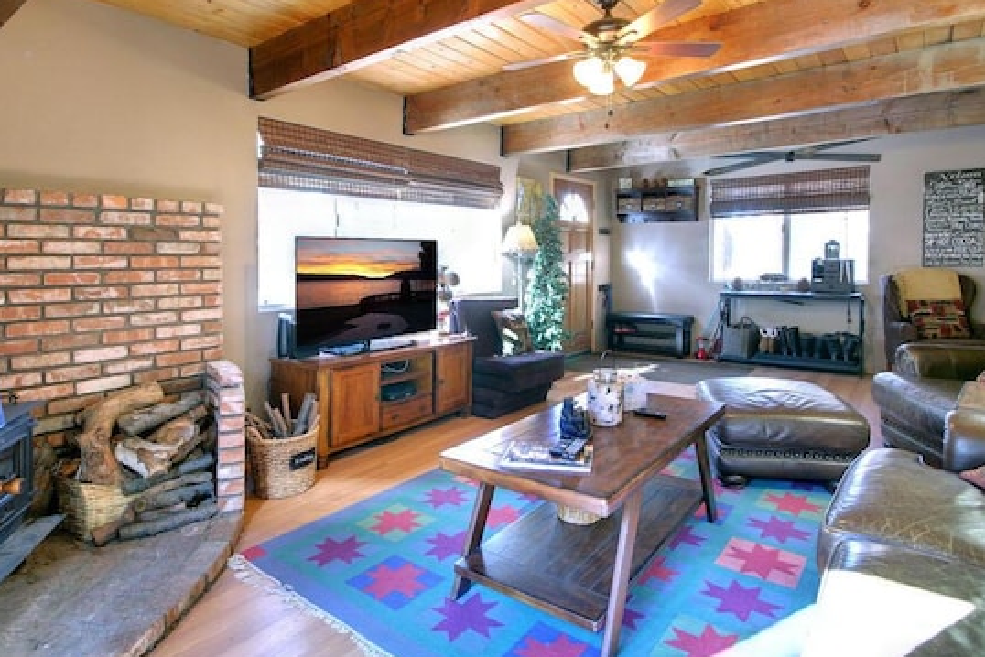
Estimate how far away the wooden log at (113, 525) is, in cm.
234.0
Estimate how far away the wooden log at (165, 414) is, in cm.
261.2
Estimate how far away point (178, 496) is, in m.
2.53
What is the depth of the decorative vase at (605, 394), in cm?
242.8
